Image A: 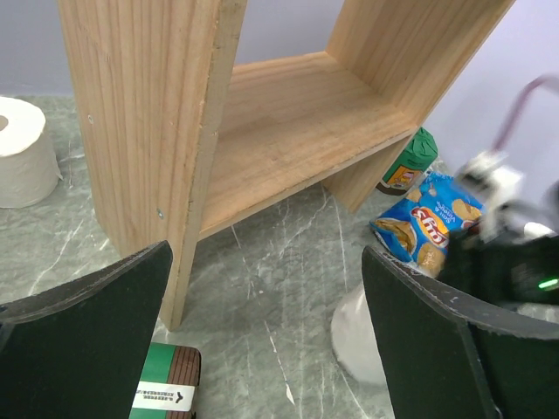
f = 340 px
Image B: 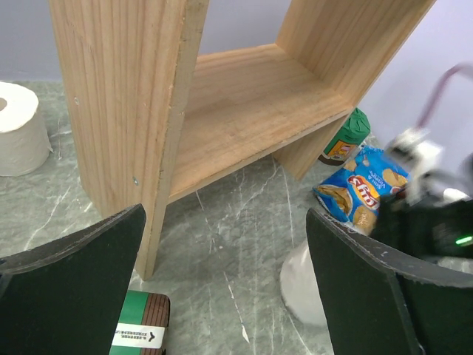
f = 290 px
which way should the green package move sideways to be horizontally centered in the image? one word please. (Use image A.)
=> right
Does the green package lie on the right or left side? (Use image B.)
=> left
